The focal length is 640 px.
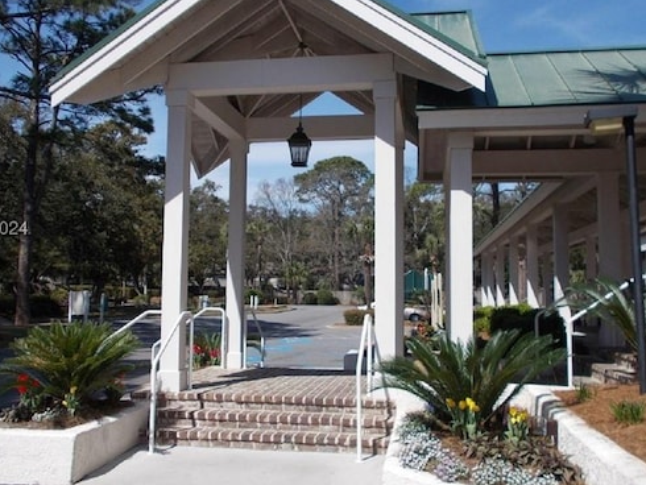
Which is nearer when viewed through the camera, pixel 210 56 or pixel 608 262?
pixel 210 56

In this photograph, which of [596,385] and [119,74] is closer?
[596,385]

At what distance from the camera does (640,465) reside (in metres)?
3.77

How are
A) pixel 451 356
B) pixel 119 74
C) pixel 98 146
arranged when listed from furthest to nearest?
1. pixel 98 146
2. pixel 119 74
3. pixel 451 356

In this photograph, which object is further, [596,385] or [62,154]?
[62,154]

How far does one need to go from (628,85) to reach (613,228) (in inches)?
120

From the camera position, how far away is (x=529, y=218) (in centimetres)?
1761

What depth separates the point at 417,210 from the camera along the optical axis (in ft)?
171

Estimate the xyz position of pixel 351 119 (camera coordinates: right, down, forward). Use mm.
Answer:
(430, -1866, 9667)

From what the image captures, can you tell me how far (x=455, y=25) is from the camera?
926 centimetres

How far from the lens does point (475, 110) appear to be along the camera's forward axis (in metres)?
7.59

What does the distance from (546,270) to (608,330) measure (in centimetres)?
1492

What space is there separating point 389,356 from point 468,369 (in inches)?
68.9

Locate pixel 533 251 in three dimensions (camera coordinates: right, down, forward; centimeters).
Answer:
(612, 25, 1855)

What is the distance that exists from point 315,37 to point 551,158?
14.9 feet

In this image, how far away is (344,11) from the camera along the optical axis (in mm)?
7239

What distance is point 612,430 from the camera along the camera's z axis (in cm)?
476

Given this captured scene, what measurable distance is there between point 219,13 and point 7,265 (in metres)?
33.4

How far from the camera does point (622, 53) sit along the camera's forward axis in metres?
9.67

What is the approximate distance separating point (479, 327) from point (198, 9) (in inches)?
555

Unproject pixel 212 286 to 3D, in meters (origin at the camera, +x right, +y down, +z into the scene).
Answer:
(-11.92, 4.78, 69.89)

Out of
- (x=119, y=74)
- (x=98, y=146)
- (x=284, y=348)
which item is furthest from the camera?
(x=98, y=146)

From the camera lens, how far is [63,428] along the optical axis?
5.95 metres
